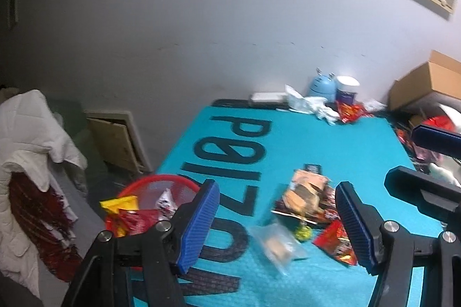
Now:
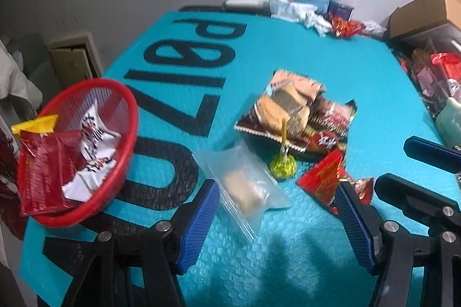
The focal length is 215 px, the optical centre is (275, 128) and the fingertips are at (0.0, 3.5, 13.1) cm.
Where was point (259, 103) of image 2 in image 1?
[286, 195]
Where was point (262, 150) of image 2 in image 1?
[290, 225]
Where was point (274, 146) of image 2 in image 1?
[297, 222]
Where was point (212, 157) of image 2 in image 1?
[258, 229]
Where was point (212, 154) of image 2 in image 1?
[257, 227]
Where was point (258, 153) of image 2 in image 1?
[287, 226]
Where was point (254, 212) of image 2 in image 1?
[285, 261]
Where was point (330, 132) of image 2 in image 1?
[332, 209]
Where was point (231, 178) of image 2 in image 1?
[271, 241]
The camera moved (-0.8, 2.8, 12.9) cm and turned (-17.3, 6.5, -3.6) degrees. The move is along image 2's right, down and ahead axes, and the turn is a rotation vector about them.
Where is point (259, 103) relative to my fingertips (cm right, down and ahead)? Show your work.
Same point in image 1: (286, 195)
Lens distortion: too large to triangulate
Depth ≈ 20.7 cm
Right of the camera = (x - centre x) × depth / focal length = (259 - 275) × 20.7 / 215 = -1.5 cm
Down from the camera = (y - centre y) × depth / focal length = (103 - 128) × 20.7 / 215 = -2.4 cm
From the fingertips = (right, down, depth) - fingertips = (-1.5, -2.4, 20.7) - (0.0, 3.5, 13.1) = (-1.5, -5.9, 7.6) cm
If I closed now, would that point be between the fingertips? no
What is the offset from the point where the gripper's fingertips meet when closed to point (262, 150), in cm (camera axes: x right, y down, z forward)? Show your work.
Same point in image 1: (290, 225)
Lens distortion: small
Without the rotation = (290, 225) rotated by (17.3, -6.5, 3.6) degrees = (262, 154)
Parallax in y = 154 - 150 = 4 px, too small to triangulate
Depth ≈ 22.0 cm
Right of the camera = (x - centre x) × depth / focal length = (262 - 275) × 22.0 / 215 = -1.3 cm
Down from the camera = (y - centre y) × depth / focal length = (150 - 128) × 22.0 / 215 = 2.3 cm
From the fingertips = (right, down, depth) - fingertips = (-1.3, 2.3, 22.0) - (0.0, 3.5, 13.1) = (-1.3, -1.2, 8.9) cm
If I closed now, would that point be between the fingertips? no
